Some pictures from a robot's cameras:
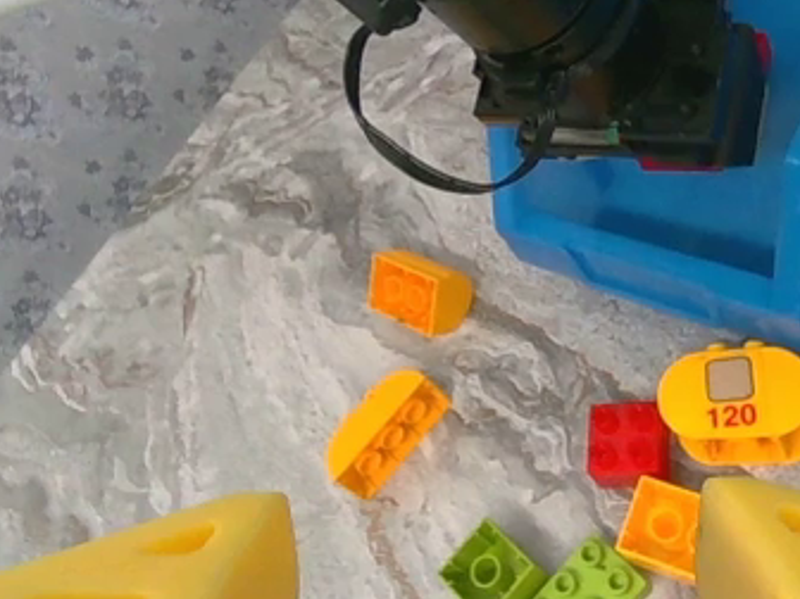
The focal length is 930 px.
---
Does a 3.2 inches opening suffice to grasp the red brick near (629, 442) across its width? Yes
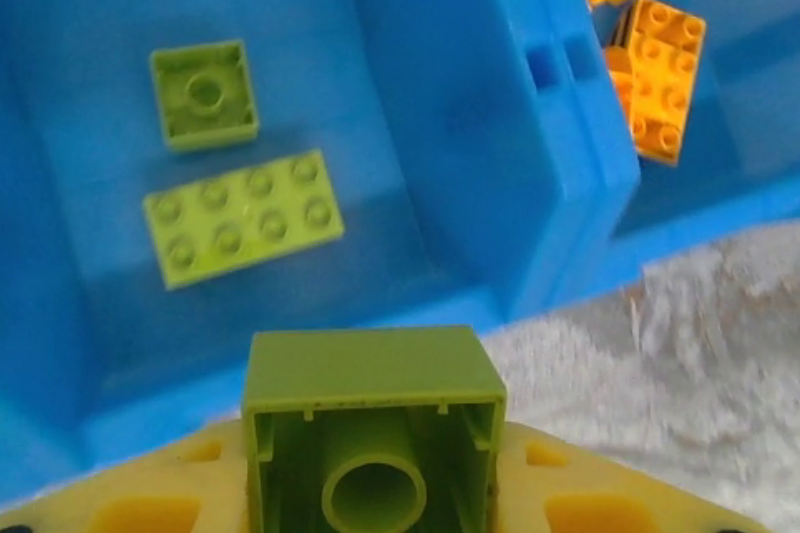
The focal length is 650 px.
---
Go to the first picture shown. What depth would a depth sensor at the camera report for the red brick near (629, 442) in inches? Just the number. 15.6
